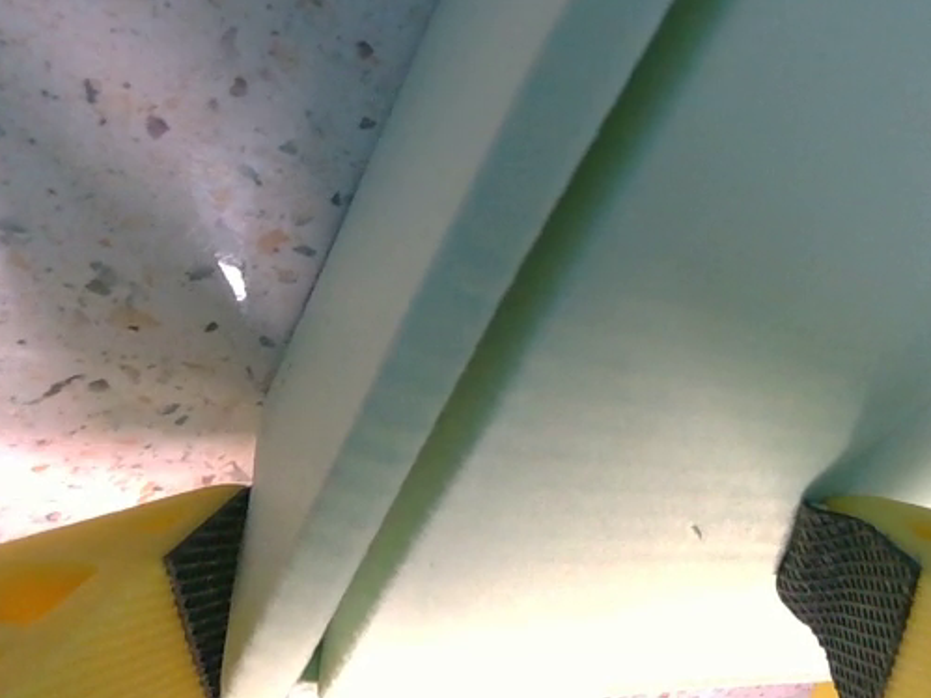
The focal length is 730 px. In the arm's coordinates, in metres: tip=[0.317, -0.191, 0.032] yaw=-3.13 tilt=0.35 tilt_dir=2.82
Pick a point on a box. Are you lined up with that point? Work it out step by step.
Box: pixel (676, 181)
Spot straight below the gripper: (537, 523)
Error right in the image ≈ 0.011 m
Error up in the image ≈ 0.051 m
Image right, in the arm's axes = (cos(yaw), sin(yaw)) = (cos(-3.13), sin(-3.13)) = (-1.000, -0.012)
Image up, in the arm's axes = (-sin(yaw), cos(yaw)) = (0.012, -1.000)
Move = error right × image right + error up × image up = 0.011 × (-1.000, -0.012) + 0.051 × (0.012, -1.000) = (-0.010, -0.051) m
Goal = tip + move = (0.317, -0.191) + (-0.010, -0.051) = (0.307, -0.242) m
Distance to move = √((-0.010)² + (-0.051)²) = 0.052 m
Lined up (within 0.02 m)? 0.052 ≥ 0.02, so no
